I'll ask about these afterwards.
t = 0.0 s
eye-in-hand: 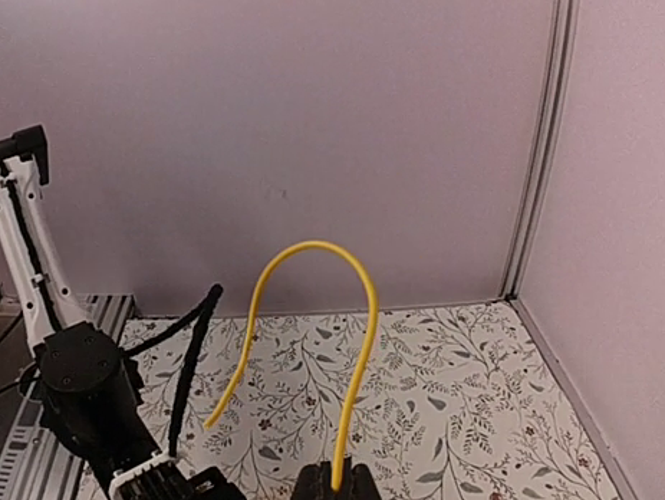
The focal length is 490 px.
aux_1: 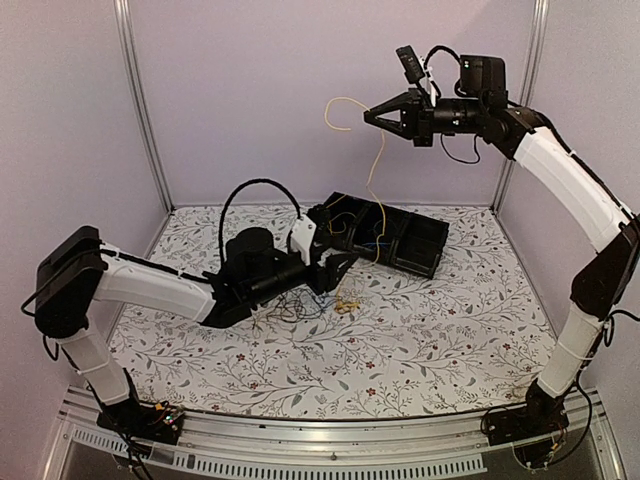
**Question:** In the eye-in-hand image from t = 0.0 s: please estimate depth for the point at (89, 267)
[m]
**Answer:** Looks like 0.838 meters.

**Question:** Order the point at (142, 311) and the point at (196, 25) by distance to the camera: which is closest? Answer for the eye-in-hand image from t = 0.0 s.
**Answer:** The point at (196, 25) is closer to the camera.

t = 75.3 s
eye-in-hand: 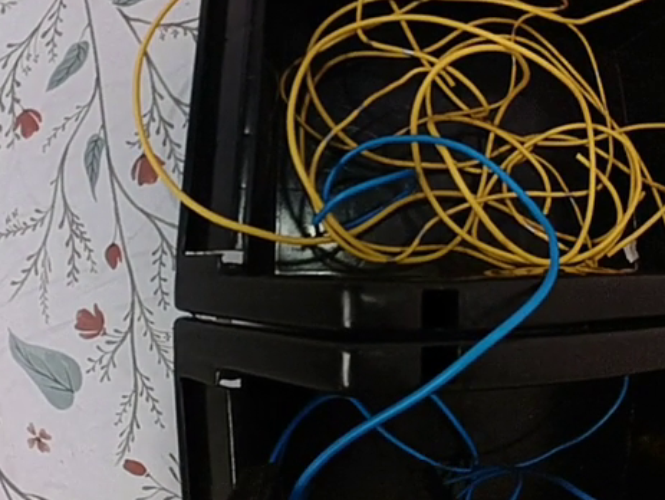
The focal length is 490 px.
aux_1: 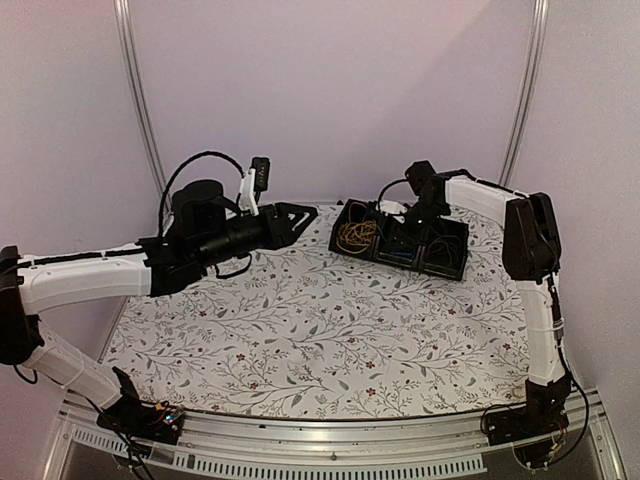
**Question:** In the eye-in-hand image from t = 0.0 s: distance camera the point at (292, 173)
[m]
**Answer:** Somewhere near 0.779 meters.

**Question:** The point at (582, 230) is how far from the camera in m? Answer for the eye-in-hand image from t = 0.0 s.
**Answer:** Looks like 0.697 meters.

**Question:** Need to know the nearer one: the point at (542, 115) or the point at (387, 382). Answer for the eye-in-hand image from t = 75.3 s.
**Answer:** Should be the point at (387, 382).

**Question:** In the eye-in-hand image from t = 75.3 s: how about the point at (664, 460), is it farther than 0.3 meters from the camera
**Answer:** no

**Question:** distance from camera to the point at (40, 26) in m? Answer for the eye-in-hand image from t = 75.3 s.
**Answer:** I'd say 0.156 meters.

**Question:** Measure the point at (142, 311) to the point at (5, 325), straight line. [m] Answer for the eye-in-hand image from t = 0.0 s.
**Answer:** roughly 0.276 meters

